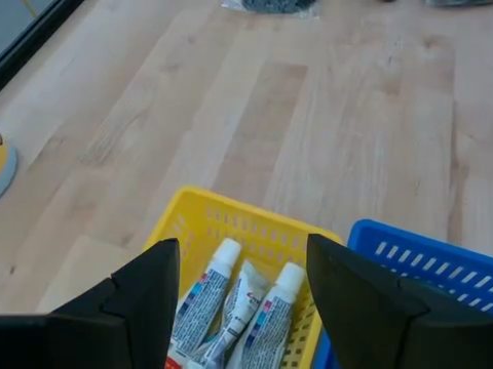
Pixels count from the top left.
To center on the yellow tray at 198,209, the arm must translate left.
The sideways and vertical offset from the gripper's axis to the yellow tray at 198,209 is 1.9 cm left and 4.3 cm down.
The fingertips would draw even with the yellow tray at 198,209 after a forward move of 12.8 cm.
